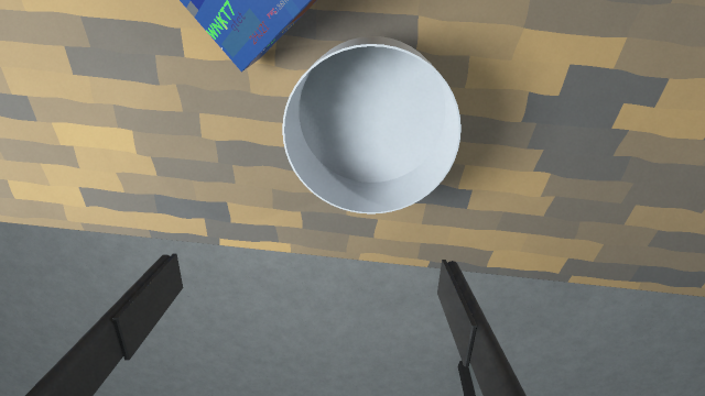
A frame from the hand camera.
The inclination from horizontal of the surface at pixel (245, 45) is 27 degrees.
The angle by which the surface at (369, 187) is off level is 87 degrees.
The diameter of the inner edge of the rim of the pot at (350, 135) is 13 centimeters.
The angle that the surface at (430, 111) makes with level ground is 0 degrees.
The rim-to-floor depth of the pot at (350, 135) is 5 centimeters.
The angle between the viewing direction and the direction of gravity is 31 degrees.
